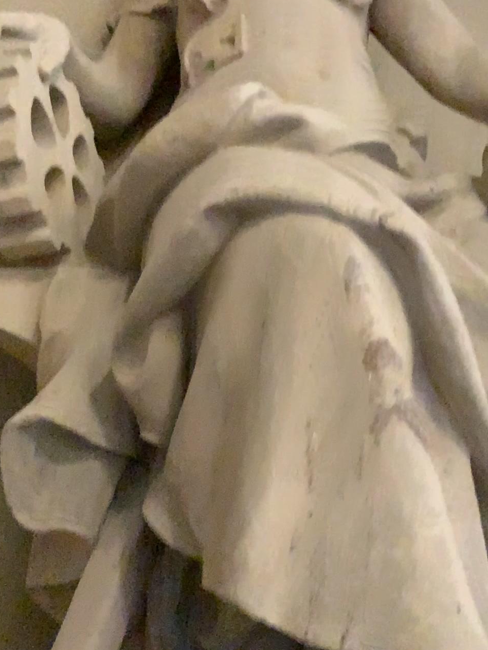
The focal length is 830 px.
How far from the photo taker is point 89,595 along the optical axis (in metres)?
1.43

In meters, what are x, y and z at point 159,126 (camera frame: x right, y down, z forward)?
(-0.16, -0.38, 1.56)

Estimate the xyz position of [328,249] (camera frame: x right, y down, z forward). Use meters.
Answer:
(0.12, -0.10, 1.13)

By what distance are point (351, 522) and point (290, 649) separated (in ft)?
1.44

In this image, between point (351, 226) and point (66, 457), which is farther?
point (66, 457)

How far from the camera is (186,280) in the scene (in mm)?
1307

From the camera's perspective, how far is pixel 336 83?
2032 mm

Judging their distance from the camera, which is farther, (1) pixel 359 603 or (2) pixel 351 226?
(2) pixel 351 226

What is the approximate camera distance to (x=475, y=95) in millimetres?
2105

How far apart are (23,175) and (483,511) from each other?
1.09 metres

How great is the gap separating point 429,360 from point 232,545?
399 mm

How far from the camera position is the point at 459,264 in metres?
1.48

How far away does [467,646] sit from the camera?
89 cm

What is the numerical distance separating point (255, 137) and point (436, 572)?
0.91 meters

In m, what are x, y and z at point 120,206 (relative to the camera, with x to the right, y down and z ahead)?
(-0.25, -0.24, 1.66)

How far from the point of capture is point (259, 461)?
1.05 m

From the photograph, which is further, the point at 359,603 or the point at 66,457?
the point at 66,457

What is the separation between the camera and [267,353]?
1.11 m

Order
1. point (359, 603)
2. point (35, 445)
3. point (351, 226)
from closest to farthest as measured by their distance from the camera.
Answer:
point (359, 603) → point (351, 226) → point (35, 445)

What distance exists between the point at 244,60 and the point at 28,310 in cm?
84

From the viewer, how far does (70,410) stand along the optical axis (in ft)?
4.99

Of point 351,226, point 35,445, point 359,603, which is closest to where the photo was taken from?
point 359,603

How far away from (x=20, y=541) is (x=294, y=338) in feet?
4.37
